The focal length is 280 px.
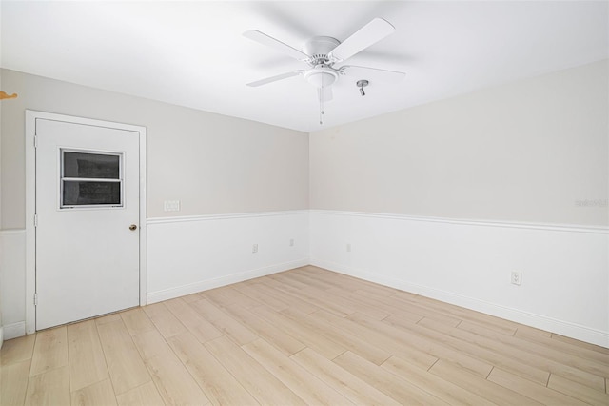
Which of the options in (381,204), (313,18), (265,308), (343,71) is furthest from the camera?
(381,204)

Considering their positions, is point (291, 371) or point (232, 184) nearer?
point (291, 371)

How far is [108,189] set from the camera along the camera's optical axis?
300 cm

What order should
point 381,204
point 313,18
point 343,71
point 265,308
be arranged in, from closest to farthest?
1. point 313,18
2. point 343,71
3. point 265,308
4. point 381,204

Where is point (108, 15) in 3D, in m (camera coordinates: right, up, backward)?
(-1.25, 1.19, -1.75)

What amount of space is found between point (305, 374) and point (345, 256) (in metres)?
2.55

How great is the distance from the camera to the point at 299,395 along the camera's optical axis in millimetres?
1808

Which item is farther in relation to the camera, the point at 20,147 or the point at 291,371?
the point at 20,147

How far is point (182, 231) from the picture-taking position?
11.6 ft

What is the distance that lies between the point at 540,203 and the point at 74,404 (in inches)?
159

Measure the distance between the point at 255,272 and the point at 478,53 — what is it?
12.3ft

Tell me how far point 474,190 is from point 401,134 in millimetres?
1169

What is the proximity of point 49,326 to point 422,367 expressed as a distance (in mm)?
3441

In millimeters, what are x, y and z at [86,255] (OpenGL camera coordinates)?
(-2282, -552, -2875)

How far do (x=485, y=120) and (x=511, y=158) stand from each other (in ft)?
1.61

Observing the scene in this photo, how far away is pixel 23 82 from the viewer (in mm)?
2529

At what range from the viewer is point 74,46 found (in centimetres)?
211

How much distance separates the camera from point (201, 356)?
2227 mm

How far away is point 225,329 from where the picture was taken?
2676 mm

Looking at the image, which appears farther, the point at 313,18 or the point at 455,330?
the point at 455,330

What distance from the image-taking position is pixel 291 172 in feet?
15.7

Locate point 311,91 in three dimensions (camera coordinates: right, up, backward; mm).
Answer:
(79, 1231, -3029)

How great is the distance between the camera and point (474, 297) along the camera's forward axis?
10.1ft
